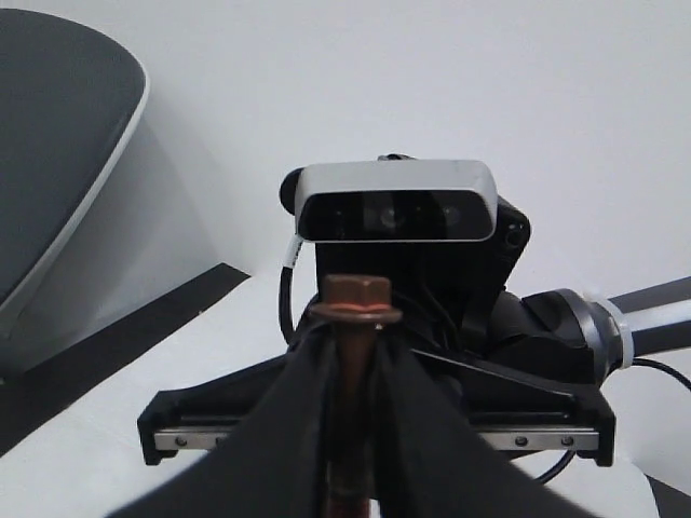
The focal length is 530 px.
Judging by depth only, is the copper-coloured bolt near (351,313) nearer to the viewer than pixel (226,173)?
Yes

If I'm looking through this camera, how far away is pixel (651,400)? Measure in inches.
The depth of pixel (651,400) is 25.7 inches.

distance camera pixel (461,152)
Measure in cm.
The range from the camera to pixel (461,152) is 62.7 centimetres.

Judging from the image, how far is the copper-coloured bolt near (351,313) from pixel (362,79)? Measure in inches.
In the real scene, the copper-coloured bolt near (351,313) and pixel (362,79) are separated by 22.2 inches, point to point.

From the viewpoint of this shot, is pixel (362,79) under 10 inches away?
No

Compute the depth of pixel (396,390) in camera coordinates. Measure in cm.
Pixel (396,390) is at a depth of 9.3 centimetres.

